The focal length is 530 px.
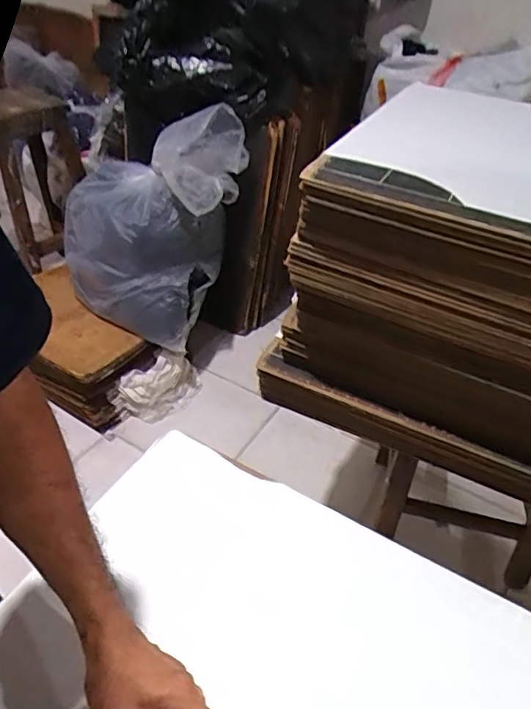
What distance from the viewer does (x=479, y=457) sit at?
0.875 metres

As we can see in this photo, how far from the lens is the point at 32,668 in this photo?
1.667ft

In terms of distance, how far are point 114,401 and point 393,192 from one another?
1.224 m

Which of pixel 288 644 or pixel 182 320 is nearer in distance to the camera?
pixel 288 644

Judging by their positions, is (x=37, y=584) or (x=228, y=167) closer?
(x=37, y=584)

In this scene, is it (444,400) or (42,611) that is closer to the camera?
(42,611)

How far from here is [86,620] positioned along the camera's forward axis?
1.435ft

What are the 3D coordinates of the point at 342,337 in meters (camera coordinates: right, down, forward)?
(0.128, -0.028, 0.879)

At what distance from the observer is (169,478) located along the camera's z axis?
69.8 cm

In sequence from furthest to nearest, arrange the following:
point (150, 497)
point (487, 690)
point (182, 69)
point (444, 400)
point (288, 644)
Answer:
1. point (182, 69)
2. point (444, 400)
3. point (150, 497)
4. point (288, 644)
5. point (487, 690)

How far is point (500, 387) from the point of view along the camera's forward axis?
77.9 centimetres

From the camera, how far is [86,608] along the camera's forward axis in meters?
0.437

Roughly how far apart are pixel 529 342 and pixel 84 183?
1540mm

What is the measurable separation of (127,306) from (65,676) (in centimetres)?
130.8

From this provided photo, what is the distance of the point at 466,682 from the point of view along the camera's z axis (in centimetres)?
53.2

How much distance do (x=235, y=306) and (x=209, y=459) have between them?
140.5cm

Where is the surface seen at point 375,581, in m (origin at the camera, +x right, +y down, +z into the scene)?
(0.124, 0.254, 0.597)

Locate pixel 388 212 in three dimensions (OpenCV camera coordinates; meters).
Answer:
(0.169, -0.196, 0.734)

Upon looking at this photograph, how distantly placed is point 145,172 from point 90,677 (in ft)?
5.254

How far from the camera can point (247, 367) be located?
1.987 m

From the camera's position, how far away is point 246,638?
2.053 ft

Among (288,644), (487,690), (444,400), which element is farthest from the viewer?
(444,400)

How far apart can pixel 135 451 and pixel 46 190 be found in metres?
1.193
